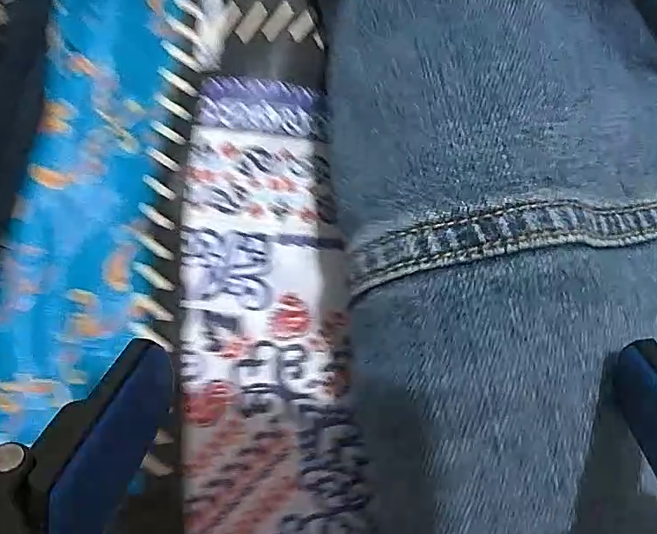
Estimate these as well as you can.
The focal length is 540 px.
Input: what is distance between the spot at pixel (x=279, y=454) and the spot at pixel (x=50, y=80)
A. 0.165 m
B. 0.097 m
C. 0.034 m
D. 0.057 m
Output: A.
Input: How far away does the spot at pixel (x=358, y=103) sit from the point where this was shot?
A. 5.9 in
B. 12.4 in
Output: A.
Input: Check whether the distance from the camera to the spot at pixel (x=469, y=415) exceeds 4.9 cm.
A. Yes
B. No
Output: A.
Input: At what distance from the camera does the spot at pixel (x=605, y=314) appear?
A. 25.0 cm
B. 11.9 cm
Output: B.
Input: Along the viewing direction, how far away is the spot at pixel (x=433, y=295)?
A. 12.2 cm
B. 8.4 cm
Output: A.
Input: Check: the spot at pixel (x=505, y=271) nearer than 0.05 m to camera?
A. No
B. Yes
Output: A.
